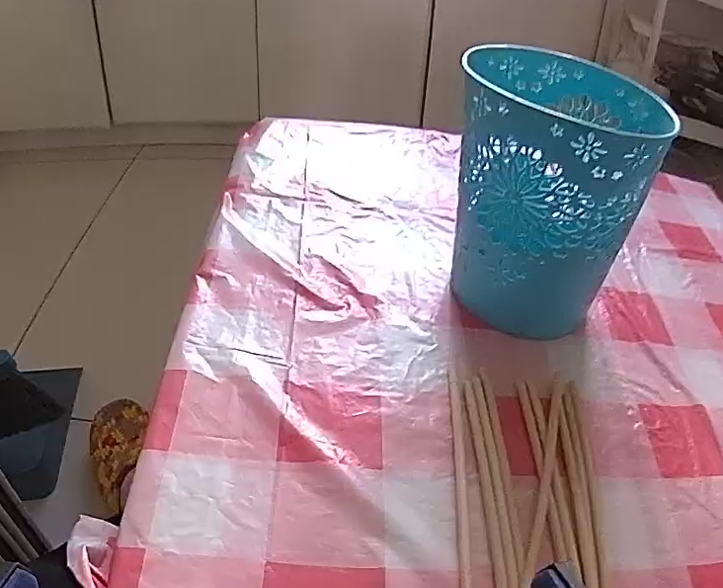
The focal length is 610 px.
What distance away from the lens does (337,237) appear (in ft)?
1.486

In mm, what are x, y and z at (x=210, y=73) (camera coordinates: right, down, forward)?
(-328, -518, 1313)

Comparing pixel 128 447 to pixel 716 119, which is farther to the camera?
pixel 716 119

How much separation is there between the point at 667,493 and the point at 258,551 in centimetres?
22.9

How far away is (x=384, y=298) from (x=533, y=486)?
16.1 cm

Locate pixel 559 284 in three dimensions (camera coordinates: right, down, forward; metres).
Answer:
(0.120, -0.009, 0.357)

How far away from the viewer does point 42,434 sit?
693 mm

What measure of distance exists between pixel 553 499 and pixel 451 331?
0.133m

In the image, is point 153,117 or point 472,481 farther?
point 153,117

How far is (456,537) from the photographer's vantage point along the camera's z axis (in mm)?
273

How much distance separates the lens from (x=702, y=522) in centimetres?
28.8

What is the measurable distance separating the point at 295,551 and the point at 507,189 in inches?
8.67

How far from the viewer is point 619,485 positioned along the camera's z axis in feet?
1.002

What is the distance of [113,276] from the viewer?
1.070 m

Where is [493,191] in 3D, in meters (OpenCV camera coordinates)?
(0.076, -0.060, 0.341)

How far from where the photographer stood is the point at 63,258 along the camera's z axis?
3.608 feet

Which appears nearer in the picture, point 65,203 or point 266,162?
point 266,162

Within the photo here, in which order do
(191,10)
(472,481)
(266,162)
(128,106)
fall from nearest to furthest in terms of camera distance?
(472,481) < (266,162) < (191,10) < (128,106)

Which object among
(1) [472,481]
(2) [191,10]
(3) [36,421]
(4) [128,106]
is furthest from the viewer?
(4) [128,106]

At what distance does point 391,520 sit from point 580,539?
3.85 inches

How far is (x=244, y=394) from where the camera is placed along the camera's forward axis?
328 mm

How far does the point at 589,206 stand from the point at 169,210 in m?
1.074

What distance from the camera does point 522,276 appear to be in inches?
14.13
